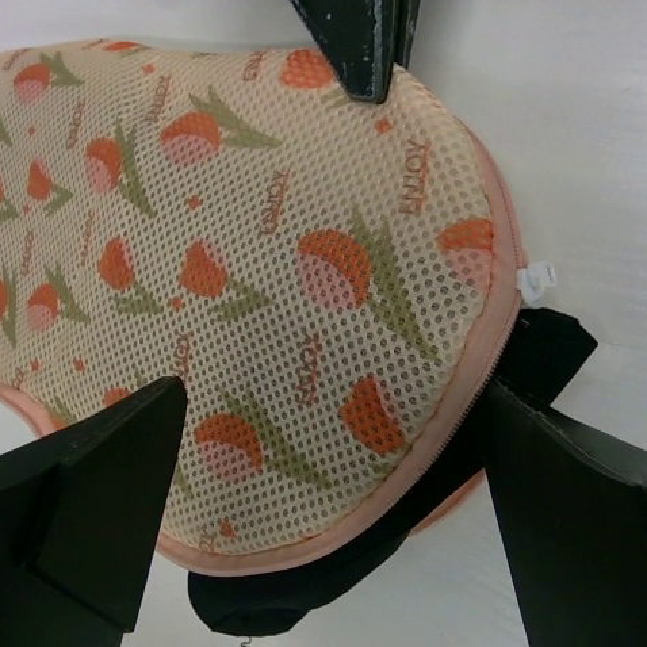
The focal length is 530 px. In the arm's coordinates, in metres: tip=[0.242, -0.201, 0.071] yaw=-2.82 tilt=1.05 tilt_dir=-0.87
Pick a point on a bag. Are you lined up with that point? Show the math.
Bag: at (141, 213)
Spot straight below the gripper: (340, 389)
Offset right in the image ≈ -0.087 m
Offset up in the image ≈ 0.066 m
Image right, in the arm's axes = (cos(yaw), sin(yaw)) = (cos(-2.82), sin(-2.82)) = (-0.949, -0.316)
Image up, in the arm's axes = (-sin(yaw), cos(yaw)) = (0.316, -0.949)
Move = offset right * image right + offset up * image up = -0.087 * (-0.949, -0.316) + 0.066 * (0.316, -0.949) = (0.103, -0.035) m
Target = tip + move = (0.242, -0.201) + (0.103, -0.035) = (0.345, -0.236) m
Length of the move = sqrt(0.103^2 + (-0.035)^2) = 0.109 m
Lined up (within 0.02 m)? 0.109 >= 0.02, so no
